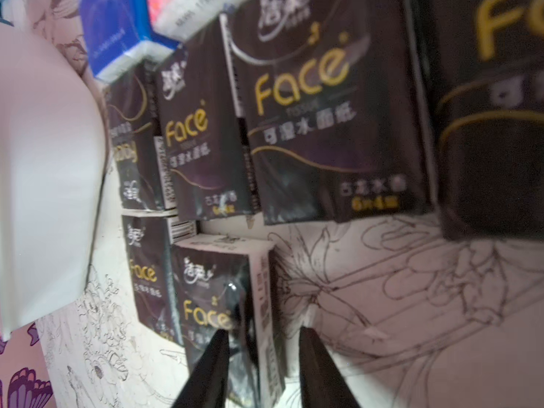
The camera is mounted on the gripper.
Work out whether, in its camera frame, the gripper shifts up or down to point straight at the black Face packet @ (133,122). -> To point right at the black Face packet @ (133,122), the image-frame shift for the gripper is up.
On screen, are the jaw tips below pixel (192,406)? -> No.
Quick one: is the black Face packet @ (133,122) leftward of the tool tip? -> Yes.
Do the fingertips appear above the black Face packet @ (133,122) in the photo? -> No.
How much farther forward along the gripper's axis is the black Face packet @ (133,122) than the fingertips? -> Moving straight along its axis, the tool tip reaches the level of the black Face packet @ (133,122) after 2.1 inches.
